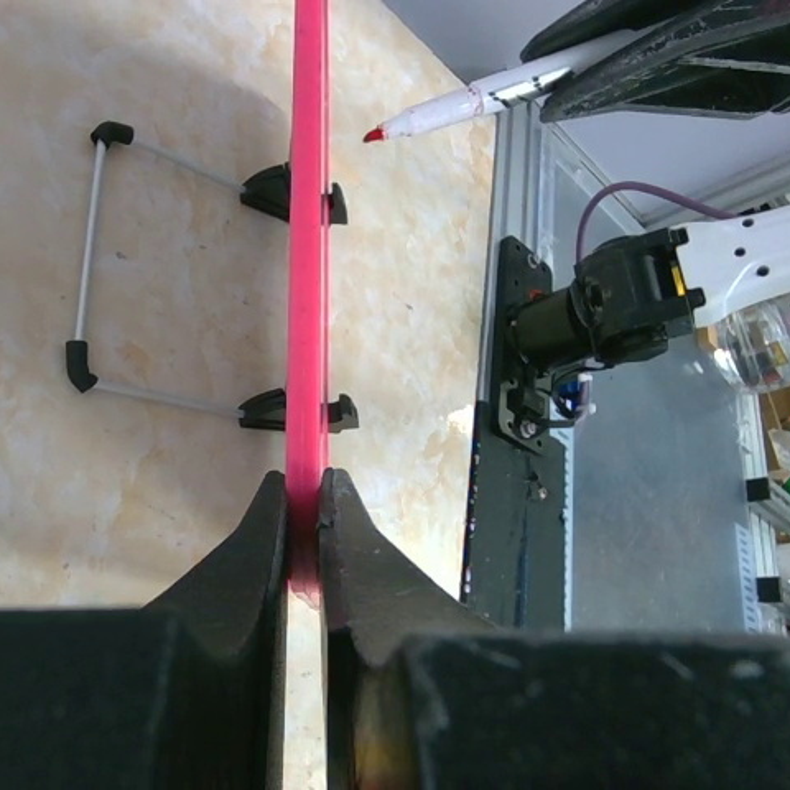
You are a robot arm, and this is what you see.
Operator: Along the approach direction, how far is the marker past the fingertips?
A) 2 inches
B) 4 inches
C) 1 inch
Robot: B) 4 inches
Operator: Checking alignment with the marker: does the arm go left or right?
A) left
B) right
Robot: B) right
